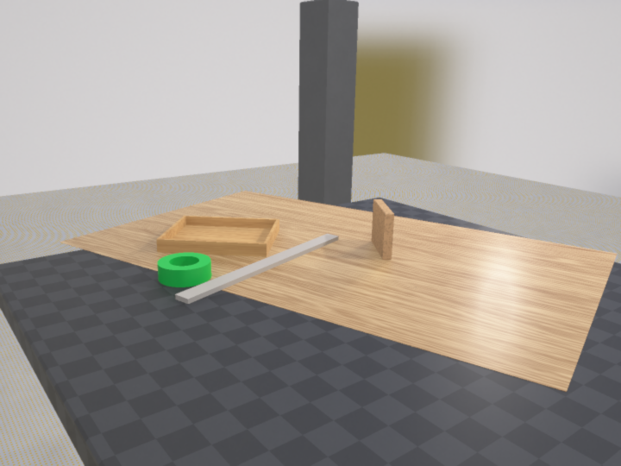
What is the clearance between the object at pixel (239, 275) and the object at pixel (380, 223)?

About 44 mm.

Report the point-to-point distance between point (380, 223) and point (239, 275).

About 191 mm.

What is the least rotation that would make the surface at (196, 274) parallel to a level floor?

About 90 degrees.

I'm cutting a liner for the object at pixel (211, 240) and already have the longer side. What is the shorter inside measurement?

About 106 mm.

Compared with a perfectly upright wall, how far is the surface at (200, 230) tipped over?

About 90 degrees.

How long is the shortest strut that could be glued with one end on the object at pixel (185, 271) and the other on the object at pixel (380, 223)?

About 205 mm.

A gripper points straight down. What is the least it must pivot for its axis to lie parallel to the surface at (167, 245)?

About 0 degrees.

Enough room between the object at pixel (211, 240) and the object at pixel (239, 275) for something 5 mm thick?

Yes.

